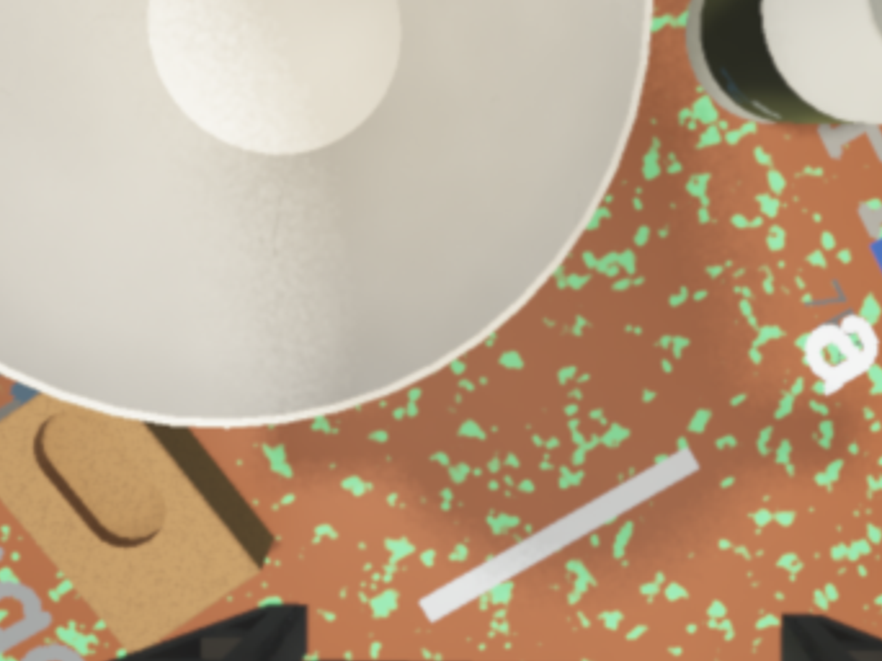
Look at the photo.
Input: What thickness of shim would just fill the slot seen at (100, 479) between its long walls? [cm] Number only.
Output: 1.9
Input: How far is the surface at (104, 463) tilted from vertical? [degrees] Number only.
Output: 90
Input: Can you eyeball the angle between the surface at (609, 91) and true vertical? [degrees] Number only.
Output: 23
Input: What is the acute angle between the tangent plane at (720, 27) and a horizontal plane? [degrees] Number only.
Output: 90
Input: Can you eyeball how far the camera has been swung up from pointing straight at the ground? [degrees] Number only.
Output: 12
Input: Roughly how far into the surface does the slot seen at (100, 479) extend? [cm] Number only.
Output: 0.6
